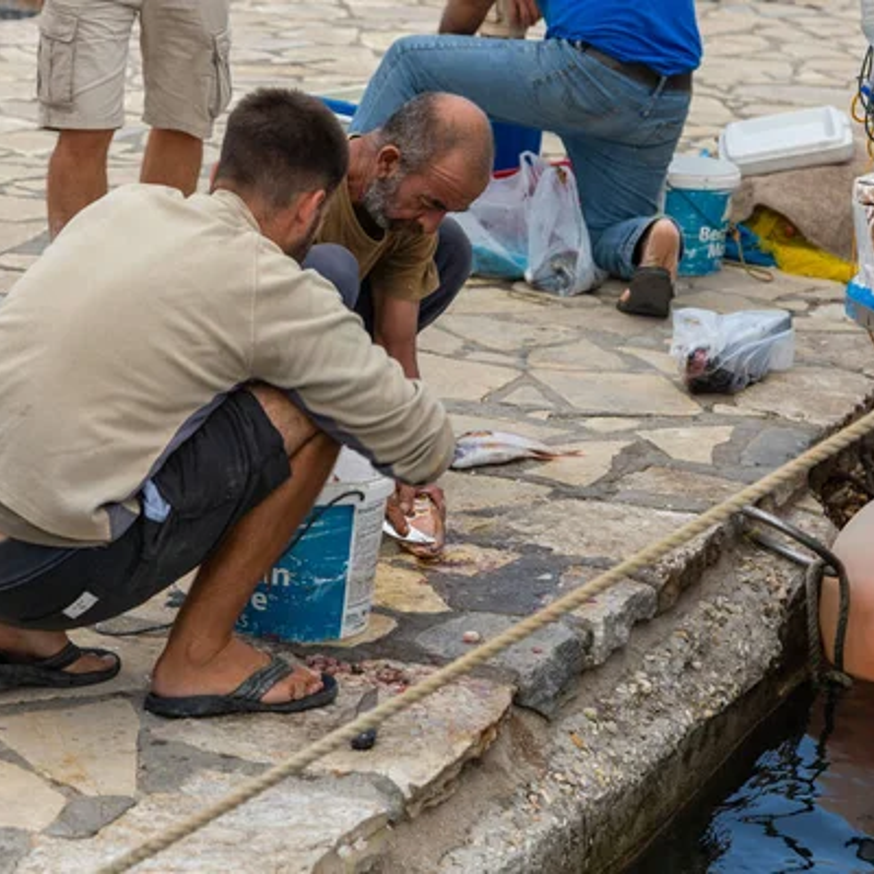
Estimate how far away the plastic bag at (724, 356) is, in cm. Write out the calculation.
Edge pixels: (670, 351), (794, 351)
Real size ~ 38.6 cm
Size in the image = 794 - 670 = 124 px
Focal length ~ 3200 px
Depth = focal length * real size / size in the image = 3200 * 38.6 / 124 = 996.1 cm
